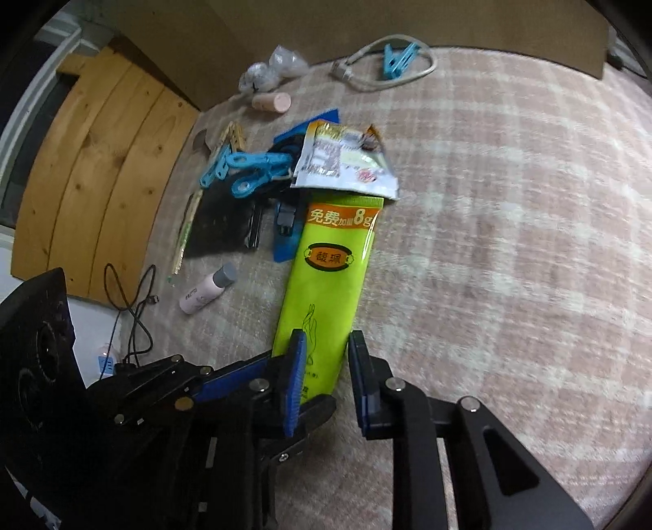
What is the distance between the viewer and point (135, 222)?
0.963 ft

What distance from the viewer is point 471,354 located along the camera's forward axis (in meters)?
0.101

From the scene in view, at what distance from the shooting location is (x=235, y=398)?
6.9 centimetres

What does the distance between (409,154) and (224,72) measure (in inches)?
10.90

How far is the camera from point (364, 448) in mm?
116

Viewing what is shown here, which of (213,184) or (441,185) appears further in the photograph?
(213,184)

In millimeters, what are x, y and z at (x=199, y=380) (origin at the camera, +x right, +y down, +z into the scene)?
(-63, 54, 106)

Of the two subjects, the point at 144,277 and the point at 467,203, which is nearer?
the point at 467,203

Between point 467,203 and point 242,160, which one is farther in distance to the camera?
point 242,160

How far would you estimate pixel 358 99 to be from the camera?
16.2 cm

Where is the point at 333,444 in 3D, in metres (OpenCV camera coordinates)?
(0.005, 0.103, 0.125)

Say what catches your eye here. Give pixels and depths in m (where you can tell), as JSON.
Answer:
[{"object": "white cable", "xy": [390, 82]}, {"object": "sachet", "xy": [346, 163], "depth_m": 0.133}]

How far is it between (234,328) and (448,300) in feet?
0.491

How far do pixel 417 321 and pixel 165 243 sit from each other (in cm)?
30.3

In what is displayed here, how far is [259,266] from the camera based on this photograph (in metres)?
0.177

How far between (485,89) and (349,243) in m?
0.149

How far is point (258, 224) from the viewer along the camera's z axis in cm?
18.2

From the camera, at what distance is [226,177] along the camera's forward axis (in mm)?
205
